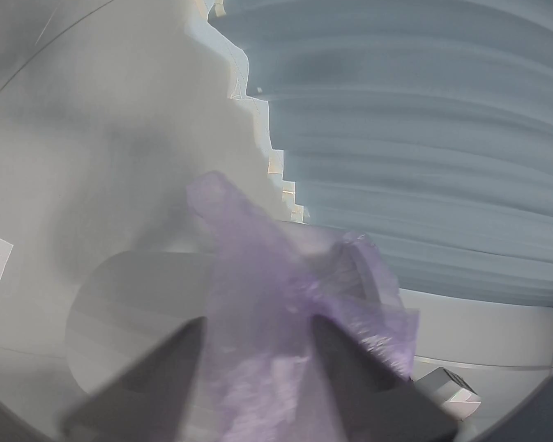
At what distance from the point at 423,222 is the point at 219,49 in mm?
1001

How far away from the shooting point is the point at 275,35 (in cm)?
41.2

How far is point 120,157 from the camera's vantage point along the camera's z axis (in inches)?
11.82

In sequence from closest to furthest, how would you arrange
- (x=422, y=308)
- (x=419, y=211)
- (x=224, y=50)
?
(x=224, y=50) → (x=419, y=211) → (x=422, y=308)

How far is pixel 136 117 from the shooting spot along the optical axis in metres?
0.310

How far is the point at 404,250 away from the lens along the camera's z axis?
1115 millimetres

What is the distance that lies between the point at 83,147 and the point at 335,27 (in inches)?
21.56

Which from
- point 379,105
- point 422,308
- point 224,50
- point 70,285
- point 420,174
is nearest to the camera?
point 70,285

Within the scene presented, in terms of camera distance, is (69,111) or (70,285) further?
(70,285)

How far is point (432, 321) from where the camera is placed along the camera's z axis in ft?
5.628

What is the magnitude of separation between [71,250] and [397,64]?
0.739 meters

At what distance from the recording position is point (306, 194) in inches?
39.83

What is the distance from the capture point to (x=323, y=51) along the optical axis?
1.431 ft

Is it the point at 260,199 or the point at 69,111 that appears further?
the point at 260,199

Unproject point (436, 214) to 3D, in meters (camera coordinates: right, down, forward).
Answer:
(0.673, -0.022, 0.788)

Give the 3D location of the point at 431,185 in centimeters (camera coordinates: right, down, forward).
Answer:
(54.2, -11.8, 65.4)

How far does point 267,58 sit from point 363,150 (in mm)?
384

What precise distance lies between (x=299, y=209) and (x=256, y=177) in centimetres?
52.9

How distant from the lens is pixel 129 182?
327 millimetres

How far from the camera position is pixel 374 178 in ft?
2.396

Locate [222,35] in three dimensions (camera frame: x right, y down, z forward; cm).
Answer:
(-13.4, -49.9, 44.3)

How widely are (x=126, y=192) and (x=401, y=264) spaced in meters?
1.522

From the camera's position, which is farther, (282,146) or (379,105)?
(282,146)
